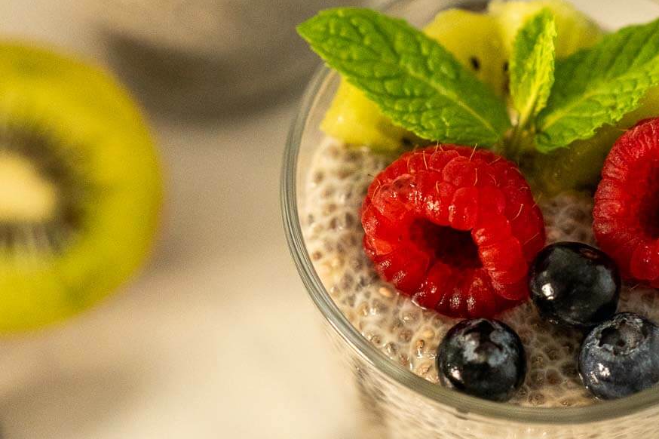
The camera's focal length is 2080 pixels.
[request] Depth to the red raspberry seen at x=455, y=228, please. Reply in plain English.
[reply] About 27.4 centimetres.
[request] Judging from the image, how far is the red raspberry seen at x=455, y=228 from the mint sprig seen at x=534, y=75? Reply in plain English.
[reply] About 2.3 centimetres, straight-line.
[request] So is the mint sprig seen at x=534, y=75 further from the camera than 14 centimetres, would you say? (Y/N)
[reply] Y
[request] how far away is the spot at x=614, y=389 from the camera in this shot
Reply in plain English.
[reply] The depth is 26.7 centimetres.
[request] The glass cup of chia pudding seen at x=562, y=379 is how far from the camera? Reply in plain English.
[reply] I'd estimate 27.6 centimetres.
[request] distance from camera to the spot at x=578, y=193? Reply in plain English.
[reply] About 28.8 centimetres from the camera.
